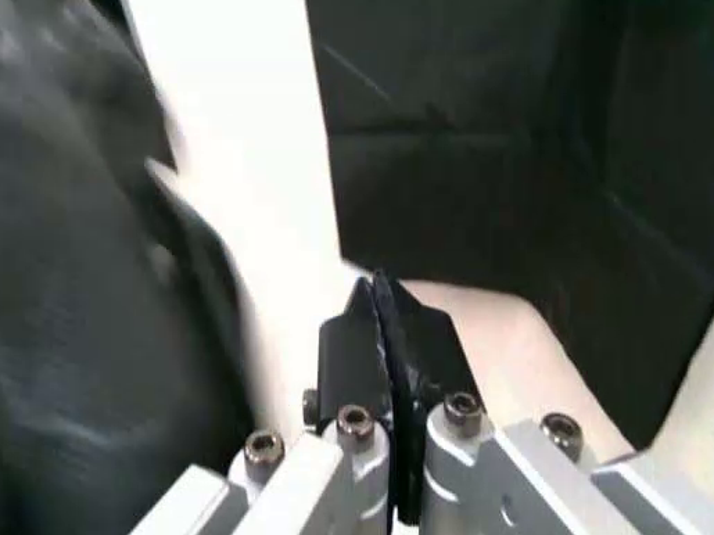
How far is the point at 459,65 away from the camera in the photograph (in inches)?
13.08

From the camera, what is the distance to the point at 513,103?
0.329 metres

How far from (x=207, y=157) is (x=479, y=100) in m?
0.482

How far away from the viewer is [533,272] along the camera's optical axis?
1.232 ft

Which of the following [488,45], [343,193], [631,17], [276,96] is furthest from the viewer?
[276,96]

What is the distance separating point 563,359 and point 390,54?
0.802 feet

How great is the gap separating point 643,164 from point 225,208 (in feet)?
1.957

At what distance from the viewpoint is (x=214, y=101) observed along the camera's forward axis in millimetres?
615

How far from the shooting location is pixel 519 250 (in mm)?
377

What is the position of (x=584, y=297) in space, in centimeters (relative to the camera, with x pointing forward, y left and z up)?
(32.5, -15.8, -1.6)

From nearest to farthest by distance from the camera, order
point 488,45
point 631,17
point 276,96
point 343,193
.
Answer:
1. point 631,17
2. point 488,45
3. point 343,193
4. point 276,96

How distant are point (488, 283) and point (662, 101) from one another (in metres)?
0.187

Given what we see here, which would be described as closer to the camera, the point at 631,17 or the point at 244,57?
the point at 631,17

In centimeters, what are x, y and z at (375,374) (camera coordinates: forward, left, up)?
(10.4, -0.4, -1.9)

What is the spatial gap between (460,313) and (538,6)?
234mm

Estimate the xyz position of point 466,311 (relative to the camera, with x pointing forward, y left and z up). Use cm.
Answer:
(45.8, -10.8, -3.3)

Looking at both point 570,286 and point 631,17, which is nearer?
point 631,17

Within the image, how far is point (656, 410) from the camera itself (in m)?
0.287

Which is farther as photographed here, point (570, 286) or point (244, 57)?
point (244, 57)

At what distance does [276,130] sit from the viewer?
1.803 ft

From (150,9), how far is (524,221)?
560mm

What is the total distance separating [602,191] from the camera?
11.37 inches

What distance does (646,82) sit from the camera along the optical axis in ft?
0.796
